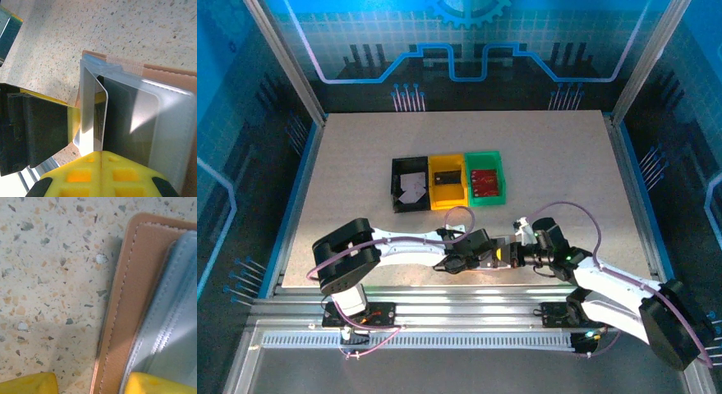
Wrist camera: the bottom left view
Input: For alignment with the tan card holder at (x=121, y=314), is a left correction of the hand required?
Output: no
